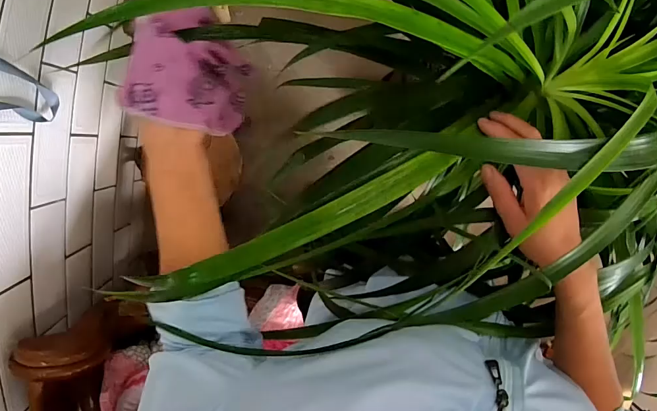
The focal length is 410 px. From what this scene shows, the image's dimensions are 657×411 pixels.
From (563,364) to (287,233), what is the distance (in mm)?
297

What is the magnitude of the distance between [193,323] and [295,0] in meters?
0.27

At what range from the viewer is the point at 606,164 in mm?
178

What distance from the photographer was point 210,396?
0.24 metres

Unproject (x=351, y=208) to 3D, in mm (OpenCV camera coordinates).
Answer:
(17, 2, 303)

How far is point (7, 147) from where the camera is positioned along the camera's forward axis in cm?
52.6

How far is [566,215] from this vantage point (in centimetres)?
31.9

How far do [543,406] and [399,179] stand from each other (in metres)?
0.20

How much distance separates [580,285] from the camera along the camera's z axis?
0.31 metres

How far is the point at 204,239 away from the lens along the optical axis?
34.9cm

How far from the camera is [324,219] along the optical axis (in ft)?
0.98

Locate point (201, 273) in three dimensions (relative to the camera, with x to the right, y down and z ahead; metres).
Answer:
(-0.103, 0.055, 0.318)

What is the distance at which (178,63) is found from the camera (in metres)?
0.31

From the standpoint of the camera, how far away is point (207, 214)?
348 millimetres

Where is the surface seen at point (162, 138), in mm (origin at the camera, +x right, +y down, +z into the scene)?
(-139, -60, 323)
